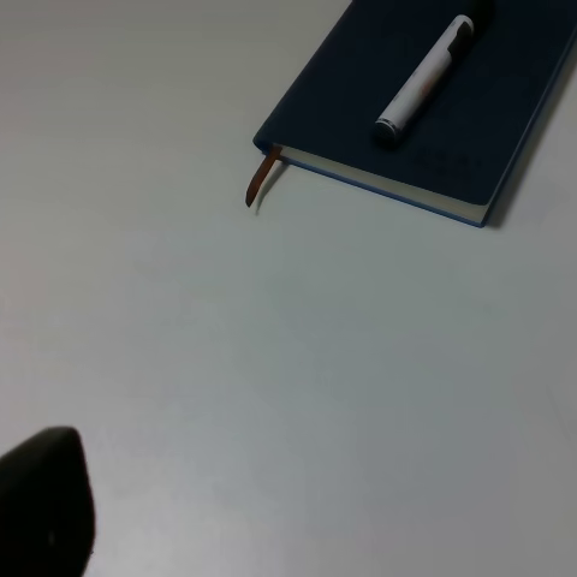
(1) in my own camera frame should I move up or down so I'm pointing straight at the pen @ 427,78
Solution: That's a move up.
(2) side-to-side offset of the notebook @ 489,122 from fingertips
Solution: 7.4 centimeters right, roughly.
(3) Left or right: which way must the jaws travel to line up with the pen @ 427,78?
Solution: Right, no doubt.
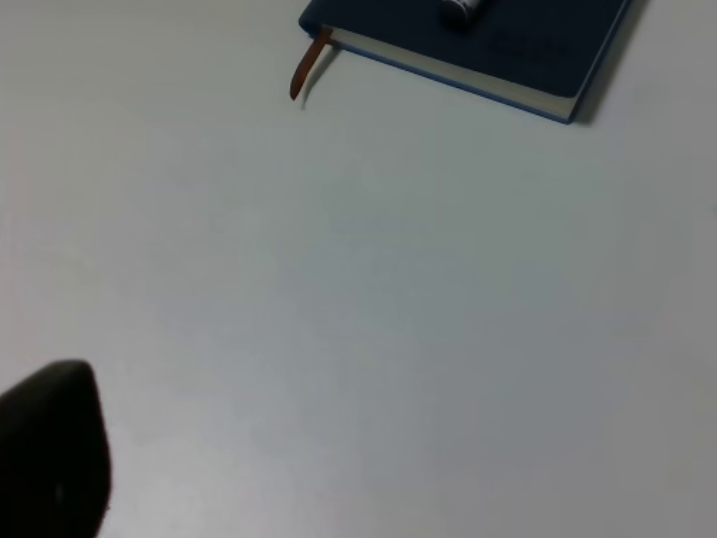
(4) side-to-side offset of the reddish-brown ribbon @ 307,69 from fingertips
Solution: 6.2 centimeters left, roughly.
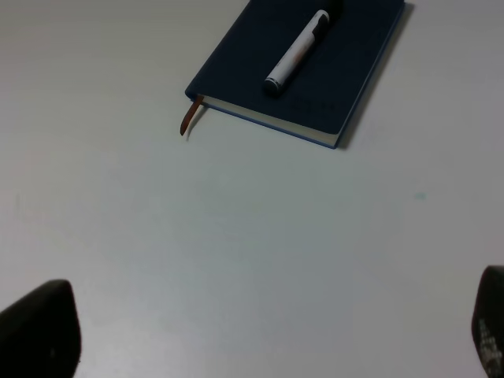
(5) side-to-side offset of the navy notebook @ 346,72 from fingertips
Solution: 8.2 centimeters right, roughly.
